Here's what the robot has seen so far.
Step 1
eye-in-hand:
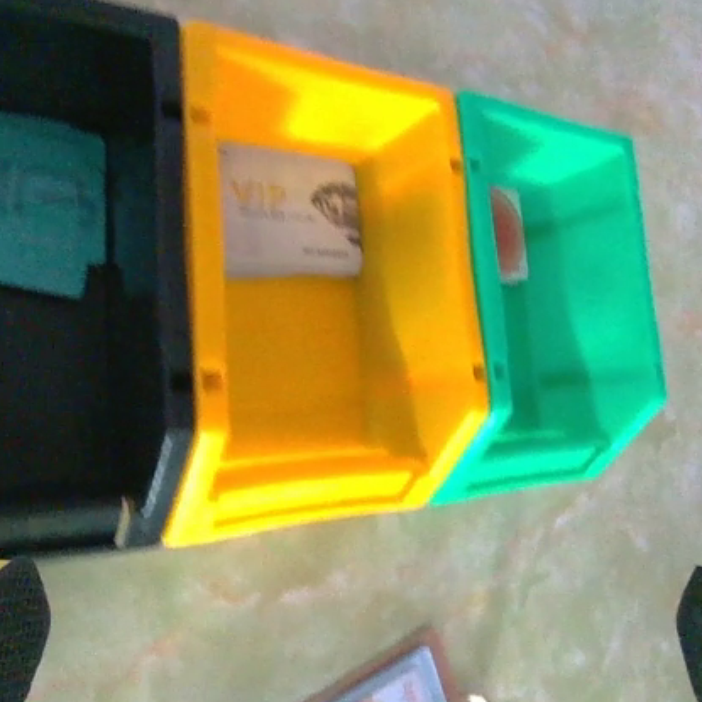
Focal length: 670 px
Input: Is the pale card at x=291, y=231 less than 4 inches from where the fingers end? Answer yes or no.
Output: No
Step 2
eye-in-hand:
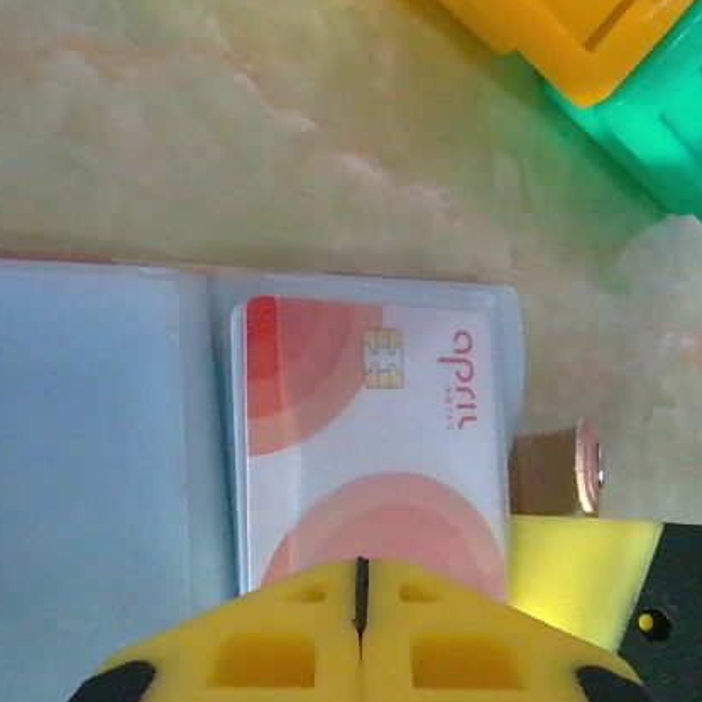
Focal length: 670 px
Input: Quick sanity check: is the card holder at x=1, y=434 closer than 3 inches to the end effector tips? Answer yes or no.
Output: Yes
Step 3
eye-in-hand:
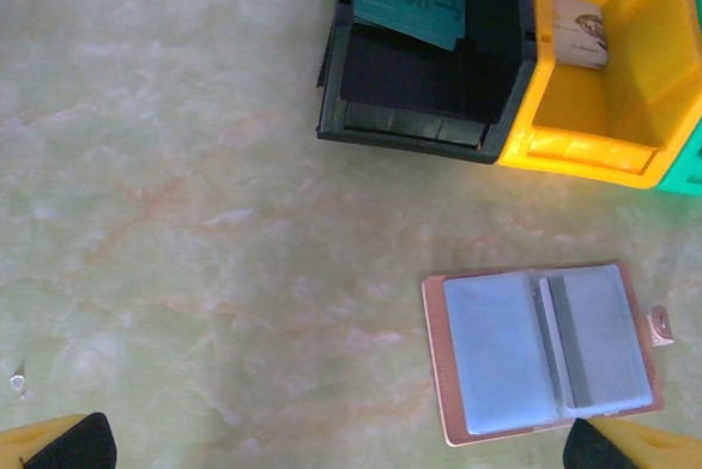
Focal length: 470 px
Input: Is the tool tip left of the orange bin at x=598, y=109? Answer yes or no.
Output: Yes
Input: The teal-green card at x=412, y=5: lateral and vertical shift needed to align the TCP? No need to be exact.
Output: Just 2 inches to the right and 3 inches up.
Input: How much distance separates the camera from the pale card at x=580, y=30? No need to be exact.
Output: Roughly 15 inches.
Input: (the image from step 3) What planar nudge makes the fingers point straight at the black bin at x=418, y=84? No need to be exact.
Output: The move is 2 inches to the right and 1 inch up.
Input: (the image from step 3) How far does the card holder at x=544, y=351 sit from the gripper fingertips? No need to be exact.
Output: Around 10 inches to the card holder at x=544, y=351.
